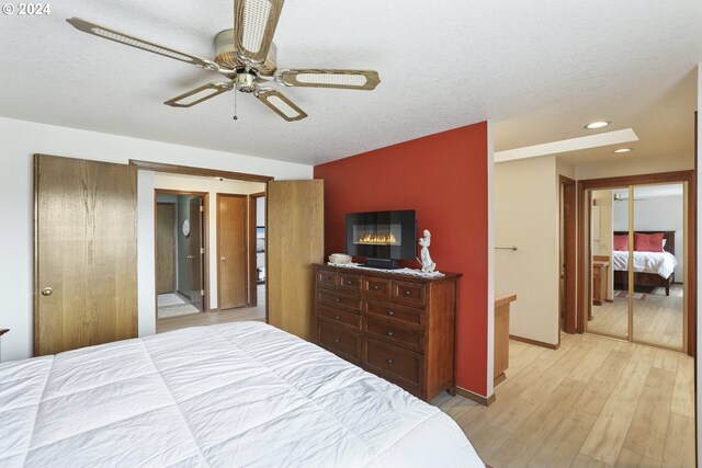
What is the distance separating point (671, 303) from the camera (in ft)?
13.4

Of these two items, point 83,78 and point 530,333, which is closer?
point 83,78

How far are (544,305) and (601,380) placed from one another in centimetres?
98

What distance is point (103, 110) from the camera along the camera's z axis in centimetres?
241

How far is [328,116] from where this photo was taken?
260 centimetres

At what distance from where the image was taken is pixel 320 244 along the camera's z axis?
405cm

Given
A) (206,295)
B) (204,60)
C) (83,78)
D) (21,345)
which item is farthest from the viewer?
(206,295)

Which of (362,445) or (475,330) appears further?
(475,330)

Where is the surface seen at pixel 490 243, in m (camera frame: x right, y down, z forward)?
(1.14, 0.08, 2.66)

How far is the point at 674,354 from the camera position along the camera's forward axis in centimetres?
362

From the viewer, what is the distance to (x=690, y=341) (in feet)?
11.6

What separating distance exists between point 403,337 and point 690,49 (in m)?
2.46

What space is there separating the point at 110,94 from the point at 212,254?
12.2 feet

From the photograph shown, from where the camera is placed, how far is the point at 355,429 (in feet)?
3.59

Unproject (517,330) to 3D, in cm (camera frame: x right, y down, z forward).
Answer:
(210, 122, 412)

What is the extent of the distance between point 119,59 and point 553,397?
387cm

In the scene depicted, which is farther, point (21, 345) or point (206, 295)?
point (206, 295)

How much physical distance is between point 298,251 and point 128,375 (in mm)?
2575

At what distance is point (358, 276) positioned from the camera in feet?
10.4

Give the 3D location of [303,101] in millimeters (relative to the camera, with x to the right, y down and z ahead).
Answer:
(-332, -924, 2264)

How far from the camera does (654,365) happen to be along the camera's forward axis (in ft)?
11.0

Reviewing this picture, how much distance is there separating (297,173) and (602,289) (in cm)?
460

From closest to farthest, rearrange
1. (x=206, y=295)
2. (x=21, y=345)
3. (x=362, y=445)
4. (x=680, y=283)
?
(x=362, y=445), (x=21, y=345), (x=680, y=283), (x=206, y=295)
